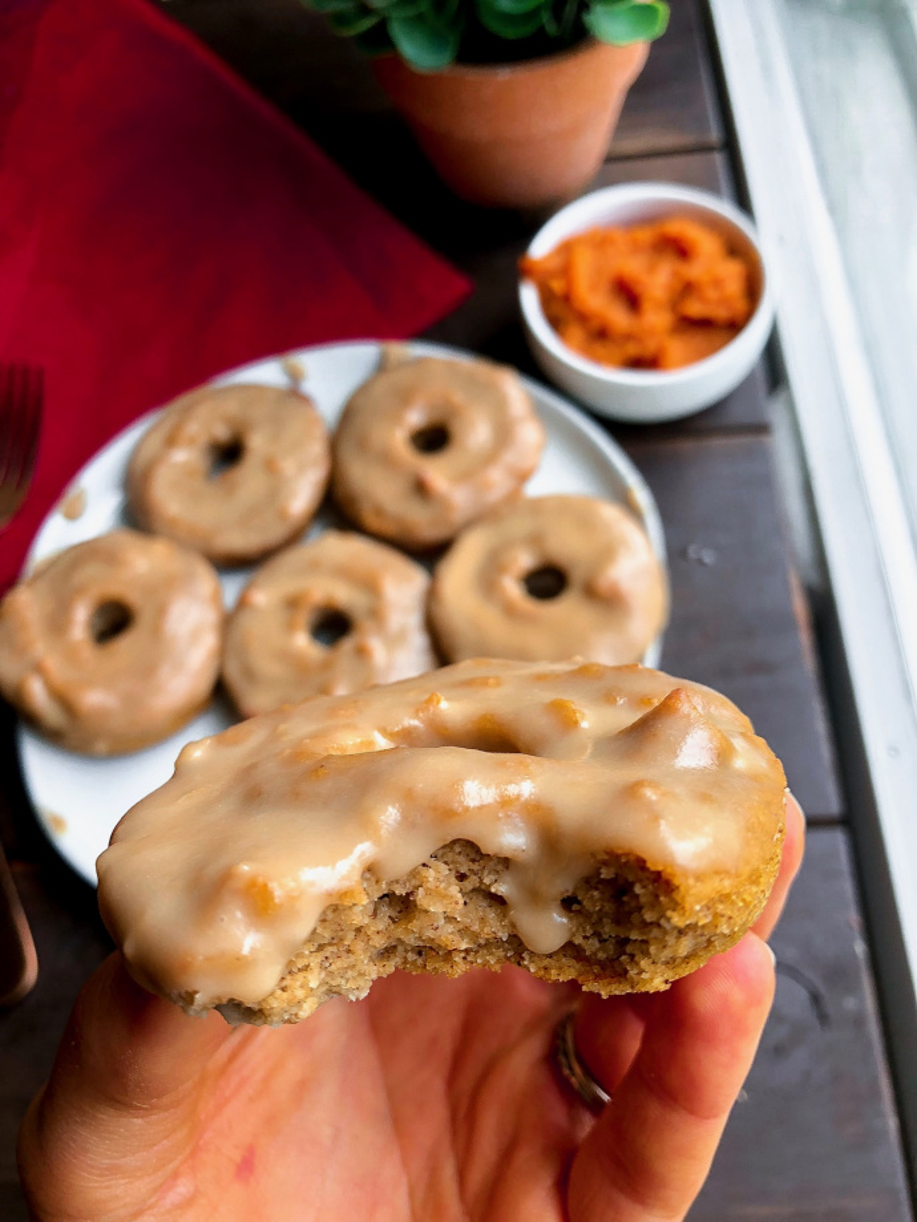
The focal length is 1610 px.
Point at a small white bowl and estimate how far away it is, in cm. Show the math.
Location: (650, 381)
Edges: (639, 421), (658, 182)
Apparent span = sqrt((658 - 639)^2 + (421 - 182)^2) = 240 px
Actual span ≈ 9.2 cm
Distance = focal length * actual span / apparent span = 1610 * 9.2 / 240 = 61.7 cm
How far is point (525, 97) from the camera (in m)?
0.595
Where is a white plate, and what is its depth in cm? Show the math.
Location: (327, 380)
Edges: (19, 747), (540, 385)
Apparent span = sqrt((540 - 19)^2 + (747 - 385)^2) = 634 px
Actual span ≈ 24.0 cm
Distance = focal length * actual span / apparent span = 1610 * 24.0 / 634 = 60.9 cm
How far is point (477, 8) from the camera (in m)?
0.585
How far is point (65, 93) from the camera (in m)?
0.710
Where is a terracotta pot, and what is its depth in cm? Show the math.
Location: (516, 120)
Edges: (412, 130), (619, 109)
Apparent span = sqrt((619 - 412)^2 + (130 - 109)^2) = 208 px
Actual span ≈ 7.9 cm
Distance = focal length * actual span / apparent span = 1610 * 7.9 / 208 = 61.1 cm
